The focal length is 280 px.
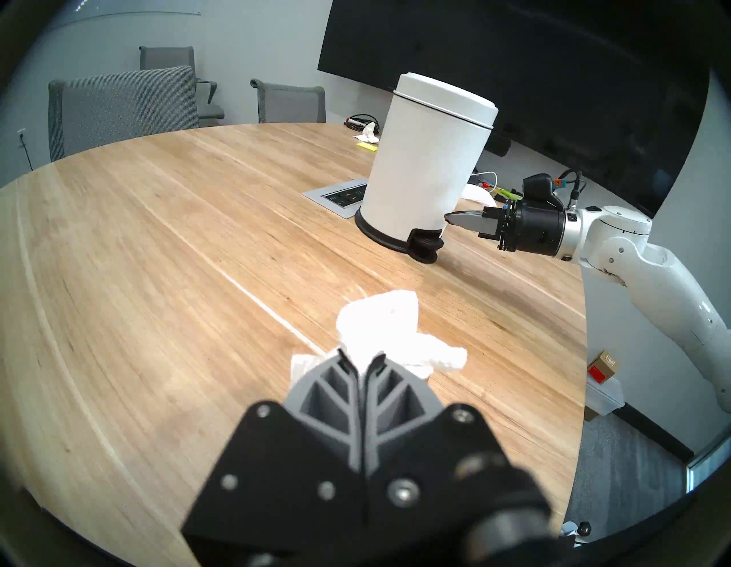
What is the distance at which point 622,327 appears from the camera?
3.796 ft

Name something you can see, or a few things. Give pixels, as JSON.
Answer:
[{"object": "tissue", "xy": [380, 320]}]

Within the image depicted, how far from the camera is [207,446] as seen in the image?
0.640ft

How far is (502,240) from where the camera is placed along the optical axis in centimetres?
39.9

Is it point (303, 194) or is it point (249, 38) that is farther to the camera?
point (249, 38)

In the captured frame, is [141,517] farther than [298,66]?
No

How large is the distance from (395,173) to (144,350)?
0.408 m

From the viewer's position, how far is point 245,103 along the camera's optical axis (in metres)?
1.826

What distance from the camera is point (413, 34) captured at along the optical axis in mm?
1020

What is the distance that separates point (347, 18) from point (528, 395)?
161.9 centimetres

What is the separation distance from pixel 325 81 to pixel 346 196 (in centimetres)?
127.1

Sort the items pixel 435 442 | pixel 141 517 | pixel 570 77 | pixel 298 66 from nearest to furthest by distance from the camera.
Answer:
1. pixel 435 442
2. pixel 141 517
3. pixel 570 77
4. pixel 298 66

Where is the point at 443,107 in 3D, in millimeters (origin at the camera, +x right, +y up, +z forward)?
(110, 240, 360)

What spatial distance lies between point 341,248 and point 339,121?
1382 millimetres

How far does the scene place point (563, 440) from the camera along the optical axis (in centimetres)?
28.1

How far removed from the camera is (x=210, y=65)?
6.016ft

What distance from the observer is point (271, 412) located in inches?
2.98

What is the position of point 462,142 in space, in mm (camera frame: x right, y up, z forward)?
(144, 203, 387)
